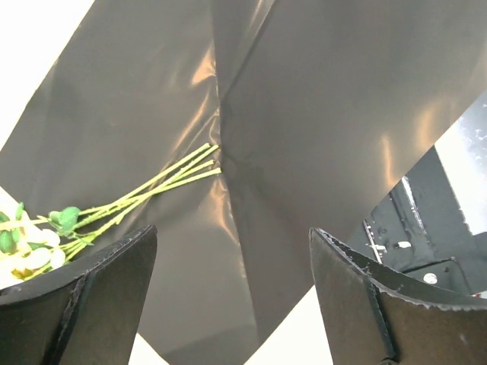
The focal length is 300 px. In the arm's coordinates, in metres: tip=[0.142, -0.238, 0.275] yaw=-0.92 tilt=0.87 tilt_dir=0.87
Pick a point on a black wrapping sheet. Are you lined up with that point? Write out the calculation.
Black wrapping sheet: at (332, 94)
Spot straight below the gripper: (283, 205)
Gap right in the image ≈ 0.055 m
Gap up in the image ≈ 0.115 m
Image right, in the arm's axes = (cos(yaw), sin(yaw)) = (cos(-0.92), sin(-0.92)) = (0.606, -0.796)
Image up, in the arm's axes = (-sin(yaw), cos(yaw)) = (0.796, 0.606)
Move = gap right · image right + gap up · image up = 0.055 · (0.606, -0.796) + 0.115 · (0.796, 0.606) = (0.125, 0.026) m
Target = tip + move = (0.142, -0.238) + (0.125, 0.026) = (0.267, -0.212) m
Length of the move = √(0.125² + 0.026²) = 0.128 m
Lined up (within 0.02 m)? 0.128 ≥ 0.02, so no
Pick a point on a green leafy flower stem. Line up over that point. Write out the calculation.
Green leafy flower stem: at (66, 220)
Spot straight below the gripper: (283, 205)
Gap right in the image ≈ -0.296 m
Gap up in the image ≈ -0.027 m
Image right, in the arm's axes = (cos(yaw), sin(yaw)) = (cos(-0.92), sin(-0.92)) = (0.606, -0.796)
Image up, in the arm's axes = (-sin(yaw), cos(yaw)) = (0.796, 0.606)
Move = gap right · image right + gap up · image up = -0.296 · (0.606, -0.796) + (-0.027) · (0.796, 0.606) = (-0.201, 0.219) m
Target = tip + move = (0.142, -0.238) + (-0.201, 0.219) = (-0.059, -0.019) m
Length of the move = √((-0.201)² + 0.219²) = 0.297 m
Lined up to begin with (within 0.02 m)? 0.297 ≥ 0.02, so no
